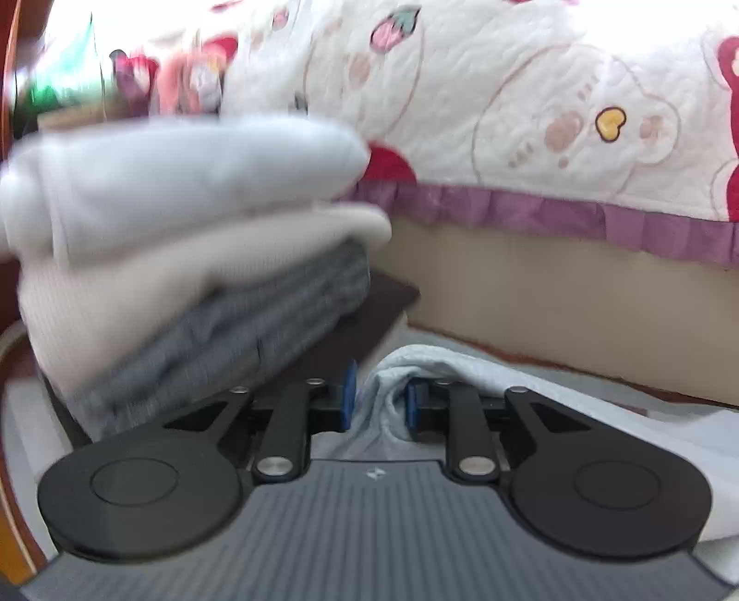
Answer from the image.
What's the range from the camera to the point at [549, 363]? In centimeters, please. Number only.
39.0

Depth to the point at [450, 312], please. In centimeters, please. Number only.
44.0

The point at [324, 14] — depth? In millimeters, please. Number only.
388

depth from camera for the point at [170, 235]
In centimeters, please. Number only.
14.3

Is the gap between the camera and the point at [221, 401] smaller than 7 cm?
no

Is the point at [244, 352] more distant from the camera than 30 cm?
no

